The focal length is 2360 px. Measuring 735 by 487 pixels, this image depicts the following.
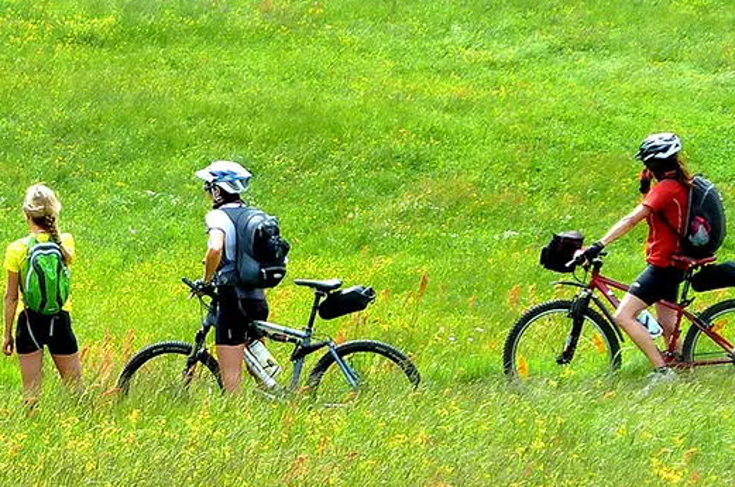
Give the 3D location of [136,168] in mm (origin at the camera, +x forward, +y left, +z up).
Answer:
(40127, 3936, 1272)

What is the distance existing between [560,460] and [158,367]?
4526 mm

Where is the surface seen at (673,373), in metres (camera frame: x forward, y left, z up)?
(17.35, -2.24, -0.95)

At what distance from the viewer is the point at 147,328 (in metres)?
24.4

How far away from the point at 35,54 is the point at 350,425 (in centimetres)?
3896

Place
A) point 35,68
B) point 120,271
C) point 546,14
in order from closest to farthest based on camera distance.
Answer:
point 120,271 → point 35,68 → point 546,14

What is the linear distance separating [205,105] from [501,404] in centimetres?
3073

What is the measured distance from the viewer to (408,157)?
134 ft

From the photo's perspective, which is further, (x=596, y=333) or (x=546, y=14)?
(x=546, y=14)

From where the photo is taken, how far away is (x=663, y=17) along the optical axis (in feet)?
196

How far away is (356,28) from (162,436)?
45266mm

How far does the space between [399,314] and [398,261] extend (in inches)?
280

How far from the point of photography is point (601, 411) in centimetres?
1552

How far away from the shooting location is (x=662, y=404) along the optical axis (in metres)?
15.8

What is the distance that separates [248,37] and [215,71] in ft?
17.1

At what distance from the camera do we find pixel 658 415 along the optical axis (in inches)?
593

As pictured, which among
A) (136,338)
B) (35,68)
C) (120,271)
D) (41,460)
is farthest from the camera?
(35,68)

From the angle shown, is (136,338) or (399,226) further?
(399,226)

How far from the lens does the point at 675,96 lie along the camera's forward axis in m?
47.5

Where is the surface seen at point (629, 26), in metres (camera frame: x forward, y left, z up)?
(58.53, -6.47, 5.36)

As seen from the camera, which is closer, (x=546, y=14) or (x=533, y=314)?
(x=533, y=314)

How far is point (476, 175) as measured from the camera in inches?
1546

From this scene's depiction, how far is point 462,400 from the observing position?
1575 cm
